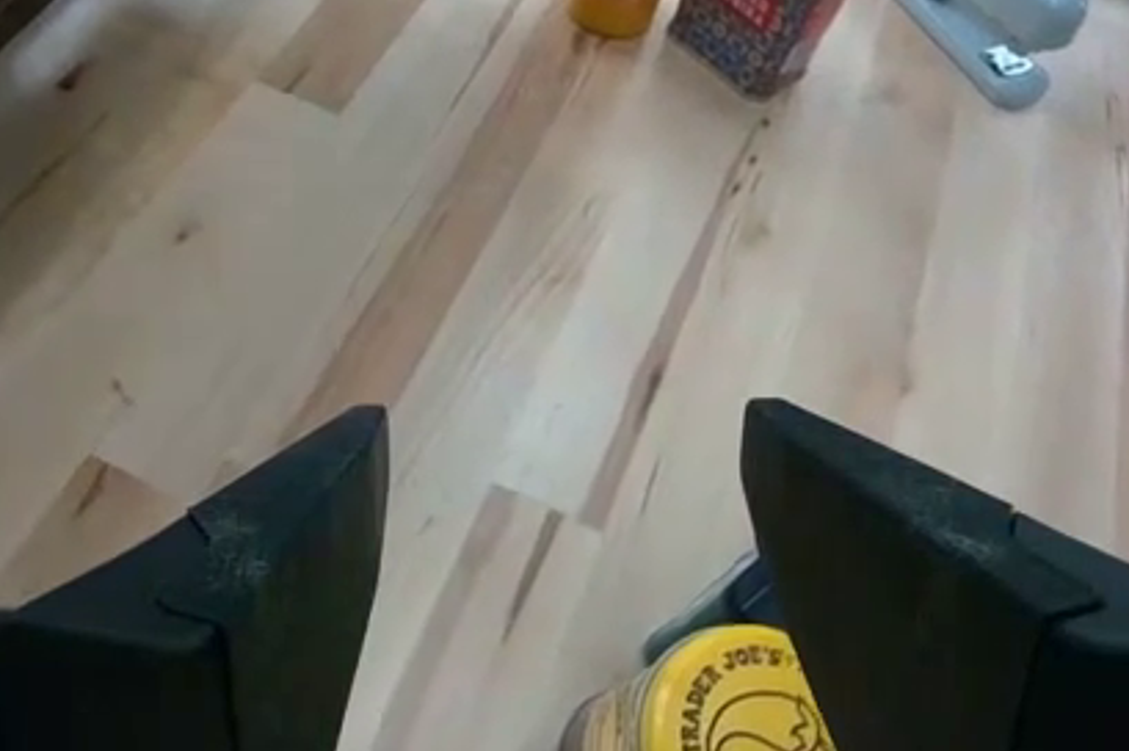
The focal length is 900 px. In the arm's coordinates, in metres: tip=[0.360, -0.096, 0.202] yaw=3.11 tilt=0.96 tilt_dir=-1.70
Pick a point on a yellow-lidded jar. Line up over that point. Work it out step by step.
Yellow-lidded jar: pixel (732, 710)
Going straight down, the gripper lands at: (426, 726)
Offset right in the image ≈ 0.055 m
Offset up in the image ≈ -0.013 m
Image right, in the arm's axes = (cos(yaw), sin(yaw)) = (cos(3.11), sin(3.11)) = (-1.000, 0.032)
Image up, in the arm's axes = (-sin(yaw), cos(yaw)) = (-0.032, -1.000)
Move = offset right × image right + offset up × image up = 0.055 × (-1.000, 0.032) + (-0.013) × (-0.032, -1.000) = (-0.055, 0.015) m
New position = tip + move = (0.360, -0.096) + (-0.055, 0.015) = (0.305, -0.081) m
Distance to move = √((-0.055)² + 0.015²) = 0.057 m
Lined up before the move (within 0.02 m)? 0.057 ≥ 0.02, so no
